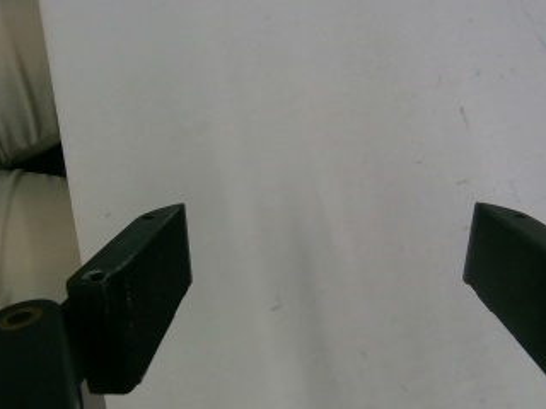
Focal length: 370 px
the spot at pixel (499, 242) depth from viewpoint: 85 mm
the spot at pixel (318, 92) depth from viewpoint: 222 mm
the spot at pixel (278, 89) depth from viewpoint: 224 mm
the spot at pixel (471, 157) depth from viewpoint: 210 mm
the spot at pixel (357, 357) depth from viewpoint: 195 mm
